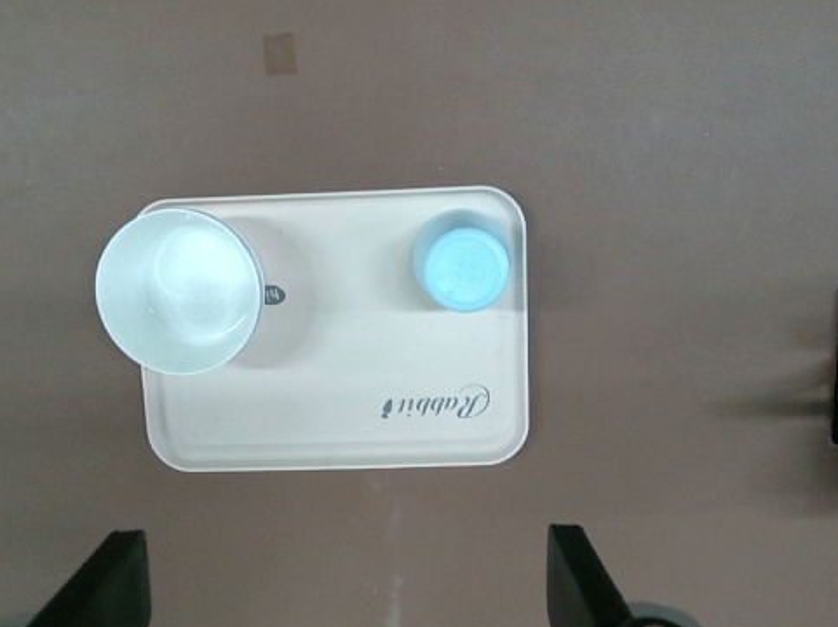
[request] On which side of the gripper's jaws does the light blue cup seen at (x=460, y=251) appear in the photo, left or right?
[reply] right
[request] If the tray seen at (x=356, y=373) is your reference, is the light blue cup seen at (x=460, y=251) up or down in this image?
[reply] up
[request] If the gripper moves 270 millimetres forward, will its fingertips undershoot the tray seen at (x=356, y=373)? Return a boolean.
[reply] true
